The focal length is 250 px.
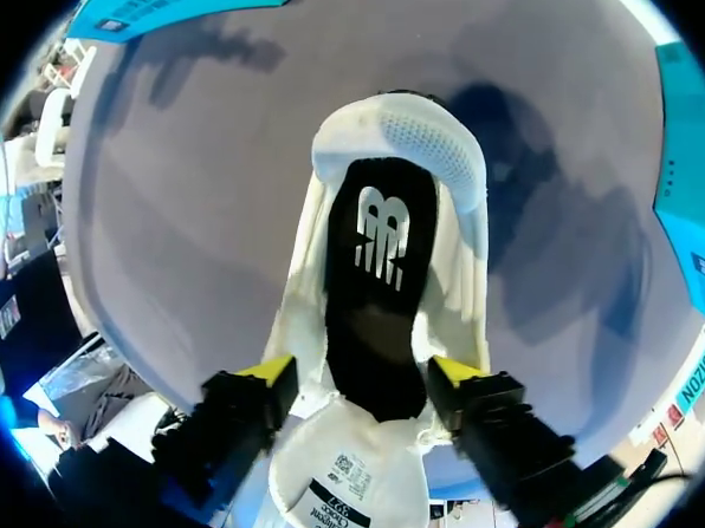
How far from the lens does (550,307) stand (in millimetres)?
166

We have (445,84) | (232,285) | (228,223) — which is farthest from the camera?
(232,285)

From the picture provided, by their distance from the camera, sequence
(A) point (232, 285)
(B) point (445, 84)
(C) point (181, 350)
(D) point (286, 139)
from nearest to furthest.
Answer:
(B) point (445, 84)
(D) point (286, 139)
(A) point (232, 285)
(C) point (181, 350)

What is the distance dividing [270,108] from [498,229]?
0.192 metres

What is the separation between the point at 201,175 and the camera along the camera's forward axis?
18.1cm

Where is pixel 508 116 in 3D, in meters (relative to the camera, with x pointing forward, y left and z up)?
(0.127, -0.108, 0.105)

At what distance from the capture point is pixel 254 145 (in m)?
0.166

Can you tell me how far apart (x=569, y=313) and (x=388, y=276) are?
18.6 cm

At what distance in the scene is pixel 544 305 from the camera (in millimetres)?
167

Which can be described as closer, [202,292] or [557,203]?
[557,203]

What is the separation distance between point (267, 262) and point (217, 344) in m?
0.136

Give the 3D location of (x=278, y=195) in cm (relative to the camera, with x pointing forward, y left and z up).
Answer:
(17.6, 5.6, 5.1)

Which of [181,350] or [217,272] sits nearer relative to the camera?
[217,272]

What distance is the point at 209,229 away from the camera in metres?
0.197

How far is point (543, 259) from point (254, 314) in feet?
0.839

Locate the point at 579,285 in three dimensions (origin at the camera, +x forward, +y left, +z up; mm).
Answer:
(154, -202, -19)

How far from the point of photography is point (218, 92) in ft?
0.503

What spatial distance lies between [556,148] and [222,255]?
291 mm

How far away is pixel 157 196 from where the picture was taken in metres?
0.197

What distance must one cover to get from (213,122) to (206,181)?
0.173ft

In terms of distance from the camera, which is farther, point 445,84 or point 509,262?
point 509,262

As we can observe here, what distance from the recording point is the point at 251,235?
191mm

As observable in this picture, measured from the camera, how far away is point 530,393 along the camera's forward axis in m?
0.201
